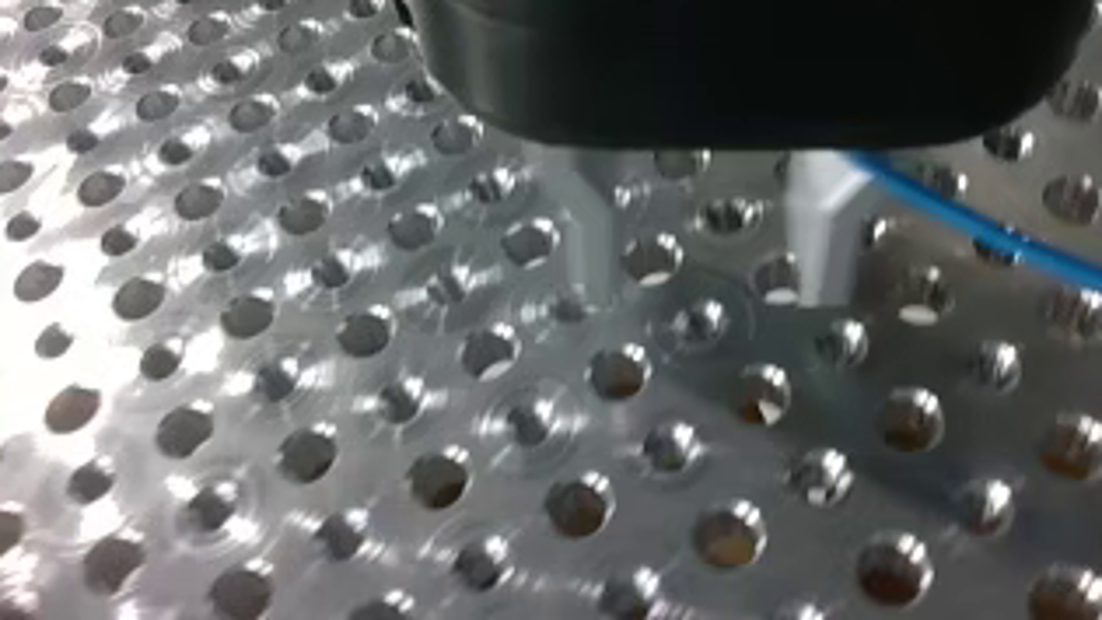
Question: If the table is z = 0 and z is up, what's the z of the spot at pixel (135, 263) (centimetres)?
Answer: 0.0

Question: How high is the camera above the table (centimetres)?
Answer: 13.2

